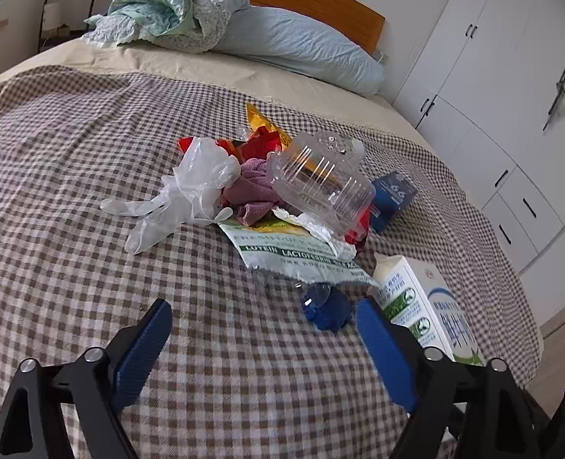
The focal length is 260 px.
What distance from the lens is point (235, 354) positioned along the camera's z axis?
0.182m

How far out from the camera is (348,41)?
103.9 cm

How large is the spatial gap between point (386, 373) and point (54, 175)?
0.344m

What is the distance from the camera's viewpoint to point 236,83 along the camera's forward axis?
654 millimetres

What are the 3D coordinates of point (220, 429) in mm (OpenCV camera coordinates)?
(-40, 139, 138)

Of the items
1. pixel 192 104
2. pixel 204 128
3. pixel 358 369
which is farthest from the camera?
pixel 192 104

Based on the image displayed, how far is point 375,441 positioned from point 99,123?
525 mm

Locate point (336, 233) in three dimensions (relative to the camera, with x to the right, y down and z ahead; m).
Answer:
(0.058, 0.004, 0.276)

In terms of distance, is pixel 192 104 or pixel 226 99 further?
pixel 226 99

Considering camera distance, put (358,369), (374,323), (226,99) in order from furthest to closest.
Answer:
(226,99), (358,369), (374,323)

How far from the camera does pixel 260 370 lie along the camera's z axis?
0.178 m

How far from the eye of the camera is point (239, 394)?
0.160 meters

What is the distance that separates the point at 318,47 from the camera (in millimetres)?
965

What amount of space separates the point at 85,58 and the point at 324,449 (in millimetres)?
1009

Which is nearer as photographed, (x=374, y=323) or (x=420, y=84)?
(x=374, y=323)

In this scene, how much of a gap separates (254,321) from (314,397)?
0.272 feet

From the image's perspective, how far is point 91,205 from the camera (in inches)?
8.33

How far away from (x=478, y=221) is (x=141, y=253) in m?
0.845

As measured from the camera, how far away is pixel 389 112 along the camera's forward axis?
1206mm

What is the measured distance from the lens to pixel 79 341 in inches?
5.18

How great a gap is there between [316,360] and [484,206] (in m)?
1.500

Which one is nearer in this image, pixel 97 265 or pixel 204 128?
pixel 97 265

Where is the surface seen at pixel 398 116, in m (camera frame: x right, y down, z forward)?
(0.631, -0.600, 1.218)
